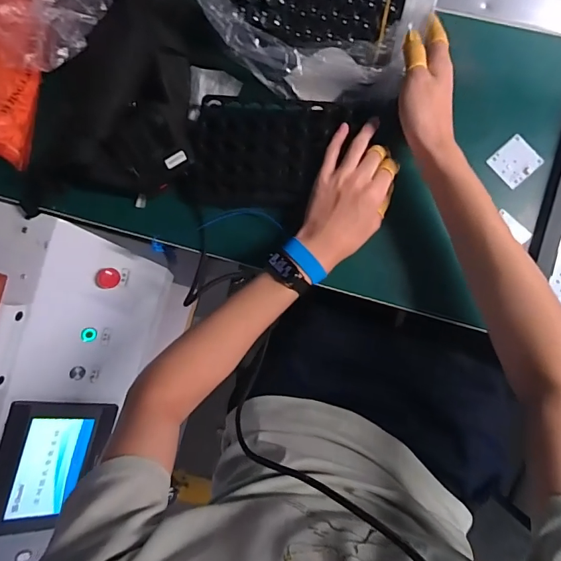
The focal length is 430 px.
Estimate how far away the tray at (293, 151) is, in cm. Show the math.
Edge pixels: (191, 142), (396, 149)
Real span ≈ 23.5 cm
Span in pixels = √((396 − 191)² + (149 − 142)²) = 205 px
Depth = focal length × real span ÷ span in pixels = 430 × 23.5 ÷ 205 = 49.3 cm
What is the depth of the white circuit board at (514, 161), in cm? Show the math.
Edge pixels: (498, 176), (530, 146)
Real span ≈ 5.3 cm
Span in pixels = √((530 − 498)² + (176 − 146)²) = 44 px
Depth = focal length × real span ÷ span in pixels = 430 × 5.3 ÷ 44 = 51.8 cm
